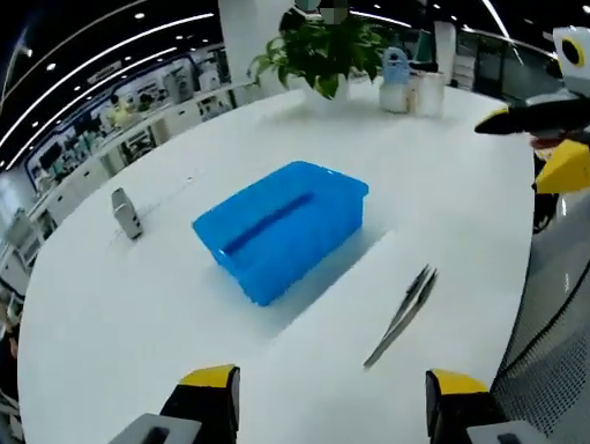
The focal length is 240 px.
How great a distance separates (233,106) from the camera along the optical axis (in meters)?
3.50

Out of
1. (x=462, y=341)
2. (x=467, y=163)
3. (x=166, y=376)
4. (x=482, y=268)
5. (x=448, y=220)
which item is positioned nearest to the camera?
(x=462, y=341)

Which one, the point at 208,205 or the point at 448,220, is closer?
the point at 448,220

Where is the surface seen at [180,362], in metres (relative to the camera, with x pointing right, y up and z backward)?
(-0.121, -0.134, -0.196)

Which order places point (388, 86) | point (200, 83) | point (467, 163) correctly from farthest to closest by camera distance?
1. point (200, 83)
2. point (388, 86)
3. point (467, 163)

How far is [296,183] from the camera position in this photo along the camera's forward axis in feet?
1.13

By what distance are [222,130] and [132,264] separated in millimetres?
604

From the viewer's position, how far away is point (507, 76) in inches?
111.58

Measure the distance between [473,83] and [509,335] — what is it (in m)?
5.73

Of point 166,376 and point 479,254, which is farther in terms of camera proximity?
point 479,254

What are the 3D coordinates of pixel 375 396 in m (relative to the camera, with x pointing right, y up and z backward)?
(0.058, -0.133, -0.144)

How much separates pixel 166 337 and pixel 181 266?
103 millimetres

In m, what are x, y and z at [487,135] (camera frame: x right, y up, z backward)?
(0.524, 0.267, -0.497)

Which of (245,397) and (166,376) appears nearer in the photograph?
(245,397)

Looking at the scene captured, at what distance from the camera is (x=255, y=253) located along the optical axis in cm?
28.7

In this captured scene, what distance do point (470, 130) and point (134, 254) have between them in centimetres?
84.3

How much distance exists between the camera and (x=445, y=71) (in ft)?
12.35

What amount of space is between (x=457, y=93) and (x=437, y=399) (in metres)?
1.45

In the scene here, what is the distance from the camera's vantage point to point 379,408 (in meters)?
0.14

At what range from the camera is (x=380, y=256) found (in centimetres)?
25.2

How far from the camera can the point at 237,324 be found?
8.71 inches

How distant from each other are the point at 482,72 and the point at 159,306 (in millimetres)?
5941

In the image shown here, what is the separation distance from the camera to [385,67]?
598 millimetres
